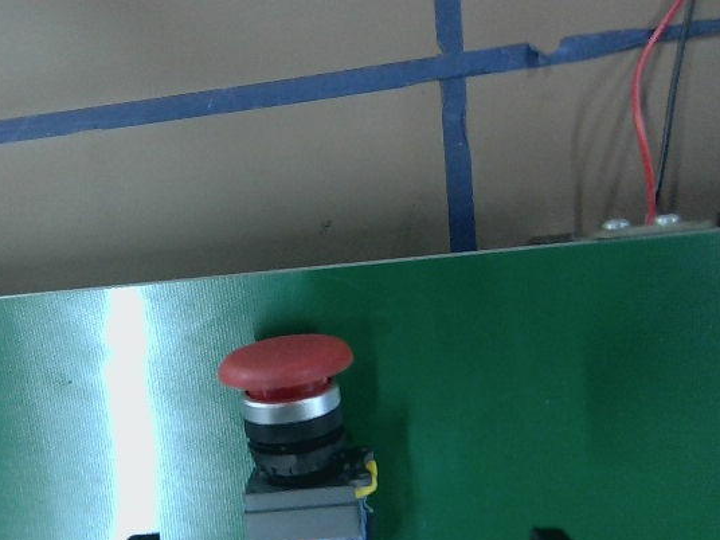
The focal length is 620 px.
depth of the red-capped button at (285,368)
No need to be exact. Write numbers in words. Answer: one hundred seventy-seven millimetres
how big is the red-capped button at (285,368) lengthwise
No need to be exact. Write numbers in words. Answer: forty millimetres
